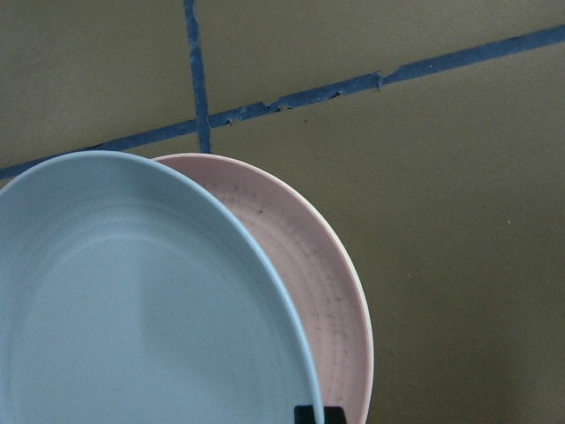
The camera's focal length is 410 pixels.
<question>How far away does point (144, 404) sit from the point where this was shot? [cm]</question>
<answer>Around 19.0 cm.</answer>
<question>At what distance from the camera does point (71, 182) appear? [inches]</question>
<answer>Point (71, 182) sits about 7.6 in away.</answer>
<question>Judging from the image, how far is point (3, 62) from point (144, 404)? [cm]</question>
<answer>33.7 cm</answer>
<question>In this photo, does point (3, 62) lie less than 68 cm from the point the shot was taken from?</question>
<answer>yes</answer>
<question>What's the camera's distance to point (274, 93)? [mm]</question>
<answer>The camera is 279 mm from point (274, 93).</answer>
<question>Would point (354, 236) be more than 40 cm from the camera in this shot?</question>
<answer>no</answer>
